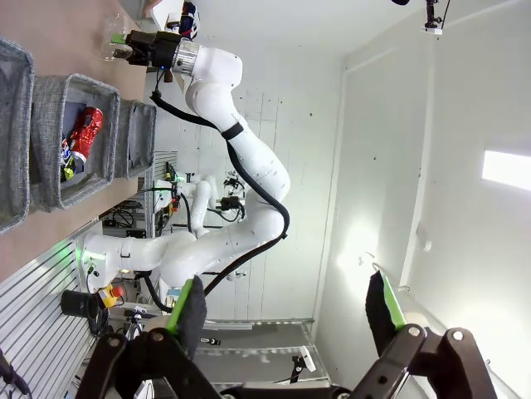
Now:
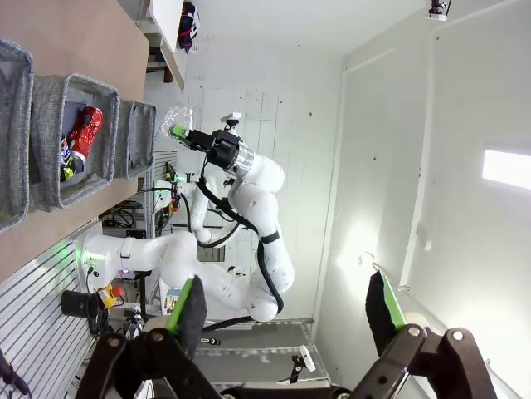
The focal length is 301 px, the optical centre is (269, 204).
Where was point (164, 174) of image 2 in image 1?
[164, 174]
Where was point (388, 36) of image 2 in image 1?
[388, 36]
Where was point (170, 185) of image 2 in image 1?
[170, 185]
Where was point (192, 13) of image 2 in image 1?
[192, 13]
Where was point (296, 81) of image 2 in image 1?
[296, 81]
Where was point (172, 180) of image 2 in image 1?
[173, 180]
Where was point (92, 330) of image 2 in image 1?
[92, 330]
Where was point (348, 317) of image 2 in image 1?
[347, 318]
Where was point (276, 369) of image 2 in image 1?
[276, 369]
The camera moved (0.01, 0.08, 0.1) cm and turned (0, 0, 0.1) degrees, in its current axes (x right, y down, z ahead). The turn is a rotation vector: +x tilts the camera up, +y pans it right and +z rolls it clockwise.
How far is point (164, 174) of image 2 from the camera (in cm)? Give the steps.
Match in image 1: (164, 174)
Lens distortion: small
With the camera's turn undone = (164, 174) rotated by (0, 0, -0.1) degrees = (164, 174)
Shift in x = 164 - 164 = 0 px, too small to triangulate
Estimated depth ≈ 224.7 cm
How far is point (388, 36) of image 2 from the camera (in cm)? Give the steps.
Match in image 1: (388, 36)
Lens distortion: too large to triangulate
Estimated depth ≈ 257.6 cm
